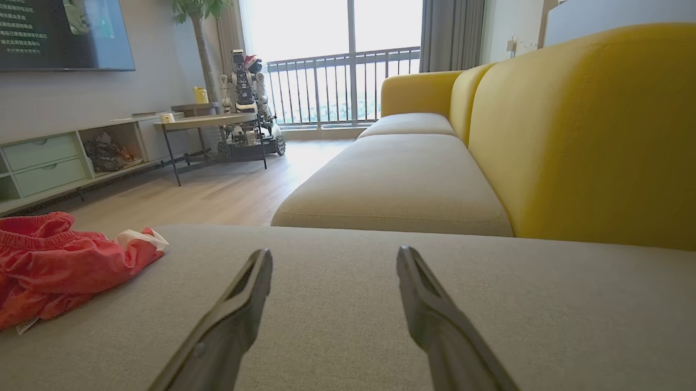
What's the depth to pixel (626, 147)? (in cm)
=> 53.2
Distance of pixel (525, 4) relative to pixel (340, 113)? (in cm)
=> 258.9
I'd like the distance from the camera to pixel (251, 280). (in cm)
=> 8.9
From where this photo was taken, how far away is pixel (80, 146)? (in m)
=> 1.971
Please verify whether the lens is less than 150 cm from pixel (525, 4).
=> no
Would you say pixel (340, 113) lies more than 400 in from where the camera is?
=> no
